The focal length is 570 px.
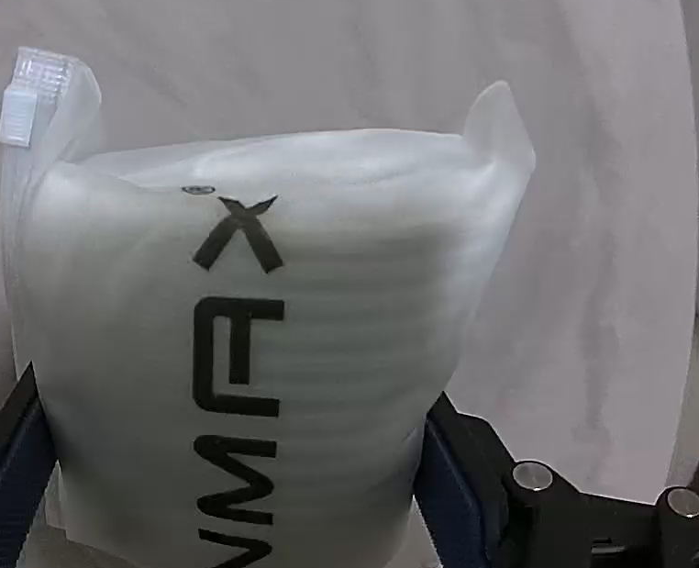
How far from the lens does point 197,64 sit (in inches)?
7.30

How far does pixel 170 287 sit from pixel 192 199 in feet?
0.044

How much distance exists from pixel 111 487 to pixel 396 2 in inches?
7.18

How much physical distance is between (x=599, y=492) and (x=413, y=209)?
0.230 metres

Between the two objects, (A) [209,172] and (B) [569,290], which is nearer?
(A) [209,172]

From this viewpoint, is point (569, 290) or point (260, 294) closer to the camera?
point (260, 294)

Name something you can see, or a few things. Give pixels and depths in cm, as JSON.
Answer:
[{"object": "white foam pack", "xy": [278, 326], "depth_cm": 8.3}]

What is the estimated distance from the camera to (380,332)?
0.285ft

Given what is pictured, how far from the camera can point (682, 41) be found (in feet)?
0.702

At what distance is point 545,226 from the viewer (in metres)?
0.215

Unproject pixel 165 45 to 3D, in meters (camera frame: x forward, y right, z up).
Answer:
(0.182, -0.064, 0.086)

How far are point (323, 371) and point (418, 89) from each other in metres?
0.142

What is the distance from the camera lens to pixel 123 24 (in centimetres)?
17.8

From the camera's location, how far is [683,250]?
23.1 centimetres

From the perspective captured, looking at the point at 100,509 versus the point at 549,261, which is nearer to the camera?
the point at 100,509

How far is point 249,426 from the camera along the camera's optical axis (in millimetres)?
90

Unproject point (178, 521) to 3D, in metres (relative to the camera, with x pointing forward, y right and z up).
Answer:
(0.101, -0.031, -0.047)

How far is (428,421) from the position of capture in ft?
0.337
